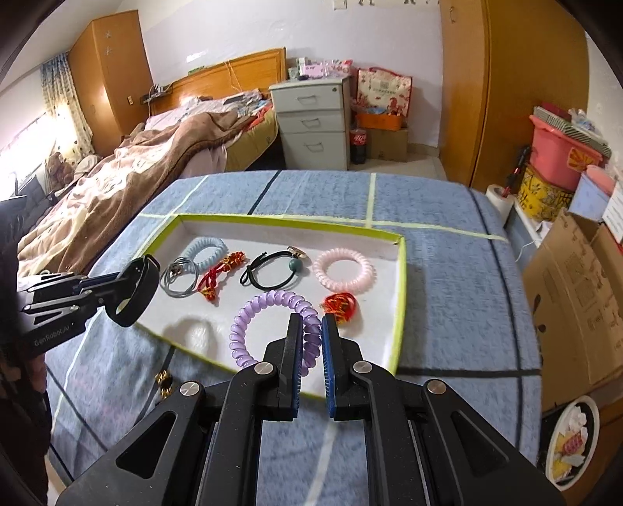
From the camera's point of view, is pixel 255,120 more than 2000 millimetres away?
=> no
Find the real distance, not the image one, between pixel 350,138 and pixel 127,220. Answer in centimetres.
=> 126.4 centimetres
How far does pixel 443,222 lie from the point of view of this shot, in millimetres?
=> 258 millimetres
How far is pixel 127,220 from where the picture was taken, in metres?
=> 0.531 metres
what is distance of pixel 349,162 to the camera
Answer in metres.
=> 1.401 metres
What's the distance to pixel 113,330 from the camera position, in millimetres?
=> 203 millimetres
